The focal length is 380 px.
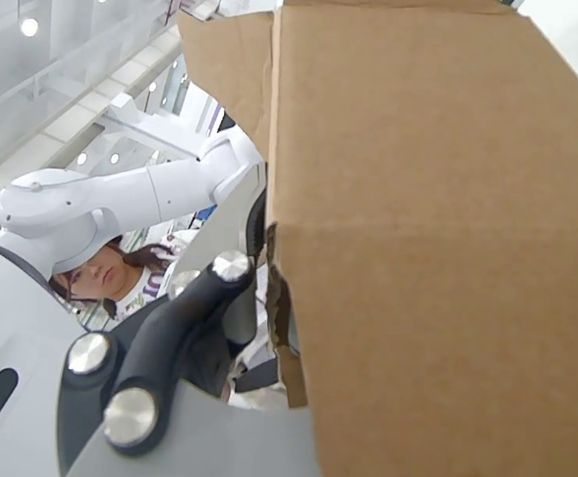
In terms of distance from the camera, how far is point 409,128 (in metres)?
0.080

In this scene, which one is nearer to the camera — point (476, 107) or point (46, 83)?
point (476, 107)

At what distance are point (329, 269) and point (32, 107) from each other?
629.6 centimetres

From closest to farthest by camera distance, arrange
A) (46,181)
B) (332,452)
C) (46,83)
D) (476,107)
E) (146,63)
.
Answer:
1. (332,452)
2. (476,107)
3. (46,181)
4. (46,83)
5. (146,63)

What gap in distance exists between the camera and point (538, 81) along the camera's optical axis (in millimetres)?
87

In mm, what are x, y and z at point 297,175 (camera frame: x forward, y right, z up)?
(72, 1, 12)

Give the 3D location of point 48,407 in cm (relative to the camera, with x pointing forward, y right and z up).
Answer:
(38.0, -22.9, -16.0)

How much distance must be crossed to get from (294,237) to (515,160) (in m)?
0.050

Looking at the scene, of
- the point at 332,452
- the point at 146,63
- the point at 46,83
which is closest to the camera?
the point at 332,452

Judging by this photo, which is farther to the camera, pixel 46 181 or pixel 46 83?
pixel 46 83

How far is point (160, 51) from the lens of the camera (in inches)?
243.63

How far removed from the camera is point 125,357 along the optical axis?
7.2cm

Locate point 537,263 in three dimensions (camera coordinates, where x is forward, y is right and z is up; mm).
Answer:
(65, 43, -5)

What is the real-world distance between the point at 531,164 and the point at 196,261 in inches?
3.05

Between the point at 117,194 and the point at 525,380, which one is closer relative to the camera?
the point at 525,380

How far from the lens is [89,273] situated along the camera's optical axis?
976 mm

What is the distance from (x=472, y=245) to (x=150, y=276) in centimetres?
106.2

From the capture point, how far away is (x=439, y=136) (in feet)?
0.258

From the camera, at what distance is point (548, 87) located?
8.6 cm

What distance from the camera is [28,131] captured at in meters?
4.977

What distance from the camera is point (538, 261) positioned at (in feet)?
0.215

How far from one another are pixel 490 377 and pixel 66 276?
3.514ft
